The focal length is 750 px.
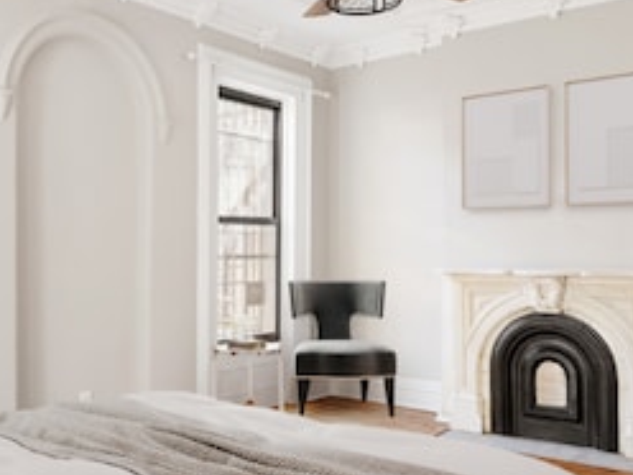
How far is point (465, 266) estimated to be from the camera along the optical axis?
5.43 metres

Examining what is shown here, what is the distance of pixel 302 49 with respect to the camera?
584 centimetres

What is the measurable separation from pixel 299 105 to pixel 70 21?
220cm

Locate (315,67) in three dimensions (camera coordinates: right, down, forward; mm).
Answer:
(-38, -1338, 6036)

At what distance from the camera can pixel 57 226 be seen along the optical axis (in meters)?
4.04

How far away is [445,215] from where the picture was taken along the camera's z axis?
556cm

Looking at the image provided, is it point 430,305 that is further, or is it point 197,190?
point 430,305

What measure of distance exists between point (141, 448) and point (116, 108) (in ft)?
9.79

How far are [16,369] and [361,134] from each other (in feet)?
10.9

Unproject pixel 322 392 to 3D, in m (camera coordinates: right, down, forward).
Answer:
(0.03, 1.25, 6.08)

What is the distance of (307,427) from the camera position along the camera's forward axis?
2.19m

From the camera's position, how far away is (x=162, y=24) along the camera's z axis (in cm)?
464

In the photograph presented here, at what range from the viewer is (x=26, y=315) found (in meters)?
3.90

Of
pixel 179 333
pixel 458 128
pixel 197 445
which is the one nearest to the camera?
pixel 197 445

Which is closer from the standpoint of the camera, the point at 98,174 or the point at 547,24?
the point at 98,174

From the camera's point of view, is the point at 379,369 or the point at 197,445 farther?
the point at 379,369

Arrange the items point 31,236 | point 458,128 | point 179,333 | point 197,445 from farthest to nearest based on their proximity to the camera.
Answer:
point 458,128, point 179,333, point 31,236, point 197,445

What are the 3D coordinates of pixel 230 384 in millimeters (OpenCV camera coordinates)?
(-610, 1020, 5152)

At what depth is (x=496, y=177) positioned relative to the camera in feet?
17.4

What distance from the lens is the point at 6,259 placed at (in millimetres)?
3697

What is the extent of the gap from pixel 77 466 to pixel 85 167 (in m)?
2.85

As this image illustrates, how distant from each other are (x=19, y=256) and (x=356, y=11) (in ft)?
6.94

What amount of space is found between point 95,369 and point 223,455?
8.76ft
